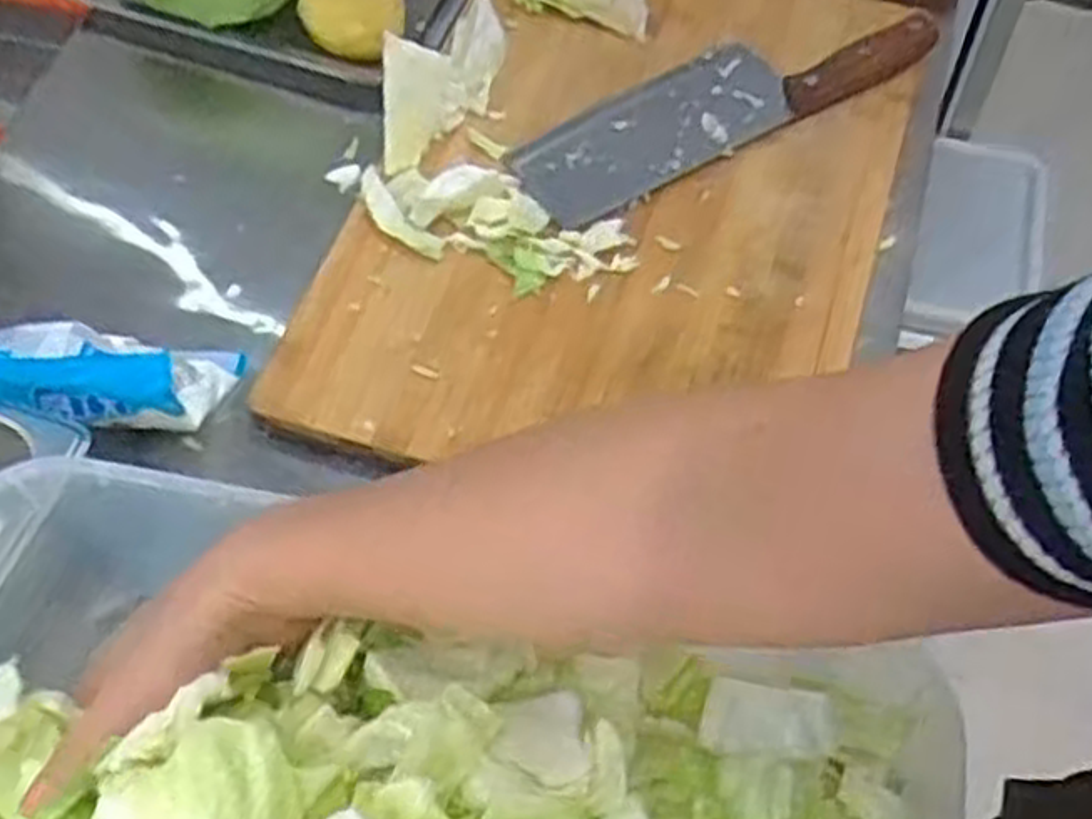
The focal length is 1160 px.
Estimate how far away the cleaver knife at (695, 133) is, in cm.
76.6
